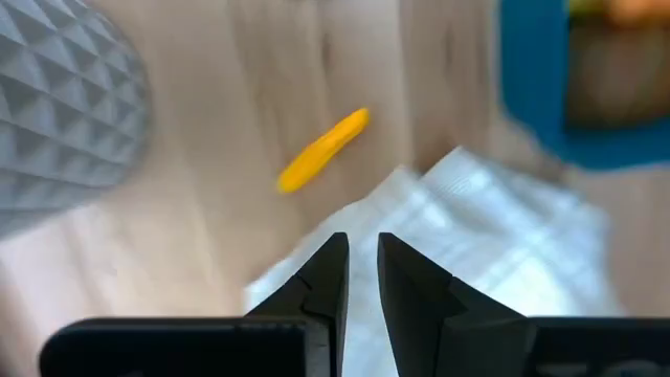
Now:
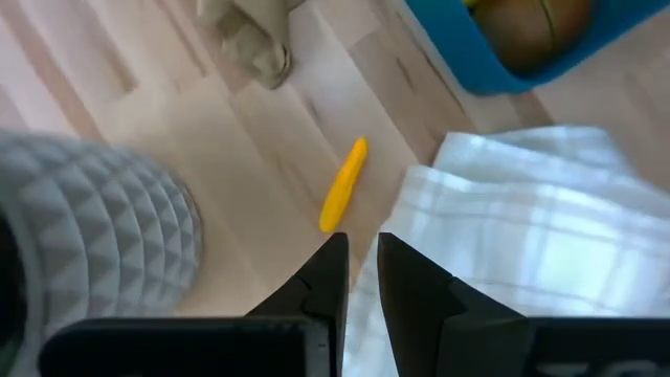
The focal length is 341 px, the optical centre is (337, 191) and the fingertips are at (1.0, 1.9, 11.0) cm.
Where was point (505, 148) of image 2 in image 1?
[501, 200]
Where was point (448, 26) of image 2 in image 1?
[530, 35]
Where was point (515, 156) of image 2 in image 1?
[506, 213]
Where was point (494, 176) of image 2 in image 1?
[477, 220]
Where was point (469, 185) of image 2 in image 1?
[449, 224]
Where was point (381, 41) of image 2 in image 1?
[443, 4]
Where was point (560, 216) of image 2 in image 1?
[518, 277]
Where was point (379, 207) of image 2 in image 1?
[353, 184]
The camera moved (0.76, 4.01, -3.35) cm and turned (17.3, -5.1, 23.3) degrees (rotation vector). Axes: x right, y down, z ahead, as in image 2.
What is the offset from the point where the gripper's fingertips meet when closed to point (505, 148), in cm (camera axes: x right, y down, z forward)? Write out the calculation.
In image 1: (501, 200)
Lens distortion: small
Without the rotation = (501, 200) rotated by (-17.3, 5.1, -23.3) degrees = (555, 228)
Disparity in y = 228 - 148 = 80 px
Pixels from centre = 228 - 191 = 37 px
Depth = (focal length * move down - pixels from centre * move ahead) / disparity = (341 * 4.01 - 37 * (-3.35)) / 80 = (1367.41 - (-123.95)) / 80 = 1491.36 / 80 = 18.6 cm
Right of the camera = (x - centre x) * depth / focal length = (505 - 337) * 18.6 / 341 = 9.2 cm
Down from the camera = (y - centre y) * depth / focal length = (148 - 191) * 18.6 / 341 = -2.3 cm
From the fingertips = (right, down, depth) - fingertips = (9.2, -2.3, 18.6) - (1.0, 1.9, 11.0) = (8.2, -4.2, 7.6) cm
Is that point where the fingertips would close? no
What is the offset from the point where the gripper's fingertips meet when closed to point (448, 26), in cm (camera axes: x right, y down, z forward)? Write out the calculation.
In image 1: (530, 35)
Lens distortion: small
Without the rotation = (530, 35) rotated by (-17.3, 5.1, -23.3) degrees = (492, 78)
Disparity in y = 78 - 26 = 52 px
Pixels from centre = 78 - 191 = -113 px
Depth = (focal length * move down - pixels from centre * move ahead) / disparity = (341 * 4.01 - (-113) * (-3.35)) / 52 = (1367.41 - 378.55) / 52 = 988.86 / 52 = 19.0 cm
Right of the camera = (x - centre x) * depth / focal length = (448 - 337) * 19.0 / 341 = 6.2 cm
Down from the camera = (y - centre y) * depth / focal length = (26 - 191) * 19.0 / 341 = -9.2 cm
From the fingertips = (right, down, depth) - fingertips = (6.2, -9.2, 19.0) - (1.0, 1.9, 11.0) = (5.2, -11.1, 8.0) cm
Is that point where the fingertips would close? no
